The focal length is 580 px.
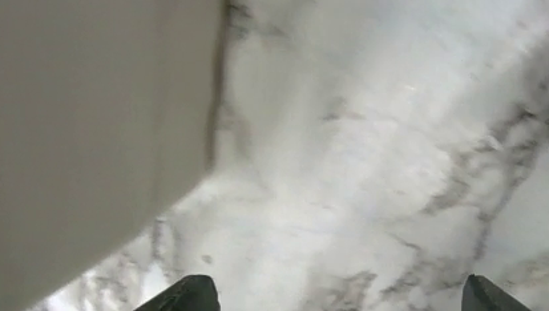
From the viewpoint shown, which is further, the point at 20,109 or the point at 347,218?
the point at 347,218

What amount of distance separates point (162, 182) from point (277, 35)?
0.238ft

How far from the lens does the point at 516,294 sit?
0.608ft

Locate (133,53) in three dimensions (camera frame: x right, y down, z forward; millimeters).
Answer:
(-43, -31, 191)

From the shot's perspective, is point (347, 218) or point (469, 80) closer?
point (469, 80)

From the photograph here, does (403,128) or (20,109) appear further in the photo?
(403,128)

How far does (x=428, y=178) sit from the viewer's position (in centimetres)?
19.4

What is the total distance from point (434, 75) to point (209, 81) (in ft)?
0.307

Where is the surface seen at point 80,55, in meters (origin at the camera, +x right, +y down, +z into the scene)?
(-0.053, -0.027, 0.173)

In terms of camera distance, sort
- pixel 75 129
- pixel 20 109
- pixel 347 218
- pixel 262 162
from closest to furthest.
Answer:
pixel 20 109 → pixel 75 129 → pixel 347 218 → pixel 262 162

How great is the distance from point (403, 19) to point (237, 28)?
0.072 m

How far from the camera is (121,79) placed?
7.52 inches

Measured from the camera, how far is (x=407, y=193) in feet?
0.664

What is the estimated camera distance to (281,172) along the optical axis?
0.788ft

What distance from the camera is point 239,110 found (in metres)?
0.244

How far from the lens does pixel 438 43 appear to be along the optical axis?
0.176 meters

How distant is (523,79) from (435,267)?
7.8cm

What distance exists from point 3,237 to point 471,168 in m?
0.142

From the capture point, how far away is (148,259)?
33.4cm

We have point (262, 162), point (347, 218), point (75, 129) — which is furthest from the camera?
point (262, 162)

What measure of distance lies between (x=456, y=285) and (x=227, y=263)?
0.406 feet

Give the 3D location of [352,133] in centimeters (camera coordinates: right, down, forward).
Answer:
(2.9, -0.8, 20.9)

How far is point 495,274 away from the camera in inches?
7.42
